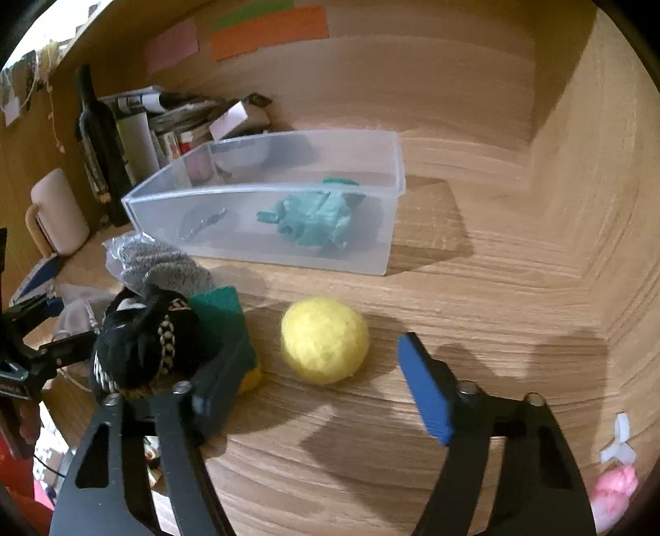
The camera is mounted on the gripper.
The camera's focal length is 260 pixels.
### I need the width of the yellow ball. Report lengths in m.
Edge to edge, the yellow ball spans 0.044m.

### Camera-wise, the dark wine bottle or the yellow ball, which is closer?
Of the dark wine bottle and the yellow ball, the camera is closer to the yellow ball.

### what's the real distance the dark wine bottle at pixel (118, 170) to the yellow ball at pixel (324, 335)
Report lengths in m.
The distance separating the dark wine bottle at pixel (118, 170) and the yellow ball at pixel (324, 335) is roughly 0.403m.

